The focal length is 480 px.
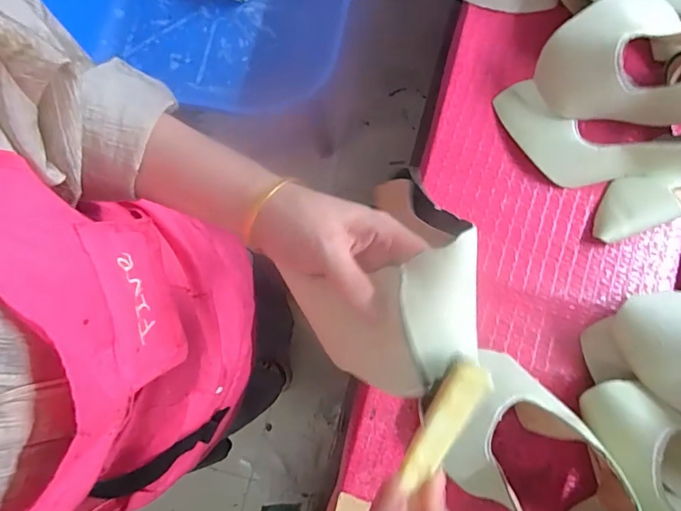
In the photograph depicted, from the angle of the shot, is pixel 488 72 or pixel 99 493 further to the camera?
pixel 488 72

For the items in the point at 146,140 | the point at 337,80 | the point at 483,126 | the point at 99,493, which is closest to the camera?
the point at 146,140

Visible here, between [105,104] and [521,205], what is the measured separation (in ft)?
1.515

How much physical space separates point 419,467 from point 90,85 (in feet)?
0.960

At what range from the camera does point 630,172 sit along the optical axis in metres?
0.564

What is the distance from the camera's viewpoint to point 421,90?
1.421m

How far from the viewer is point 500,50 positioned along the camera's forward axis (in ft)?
2.001

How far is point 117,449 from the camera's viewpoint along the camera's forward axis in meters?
0.371

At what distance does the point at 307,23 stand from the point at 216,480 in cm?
111.4

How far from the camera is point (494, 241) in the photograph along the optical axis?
565 mm

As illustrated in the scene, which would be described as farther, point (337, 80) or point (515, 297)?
point (337, 80)

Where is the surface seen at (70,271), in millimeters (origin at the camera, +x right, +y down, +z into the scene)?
(-144, 8, 261)

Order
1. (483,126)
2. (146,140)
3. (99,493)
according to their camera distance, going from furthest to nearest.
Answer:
(483,126), (99,493), (146,140)

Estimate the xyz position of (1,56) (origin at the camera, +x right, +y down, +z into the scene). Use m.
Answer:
(-0.153, -0.091, 0.220)

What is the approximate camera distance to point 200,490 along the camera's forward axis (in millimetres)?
1256

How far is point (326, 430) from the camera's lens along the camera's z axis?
1258 millimetres

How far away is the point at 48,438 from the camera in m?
0.239

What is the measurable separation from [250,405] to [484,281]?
2.014ft

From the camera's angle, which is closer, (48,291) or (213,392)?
(48,291)

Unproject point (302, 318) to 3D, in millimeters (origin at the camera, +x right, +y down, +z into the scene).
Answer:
(-100, 167, 1286)

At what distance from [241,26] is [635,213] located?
0.747 meters

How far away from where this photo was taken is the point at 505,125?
58.5cm

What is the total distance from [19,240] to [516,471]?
519 mm
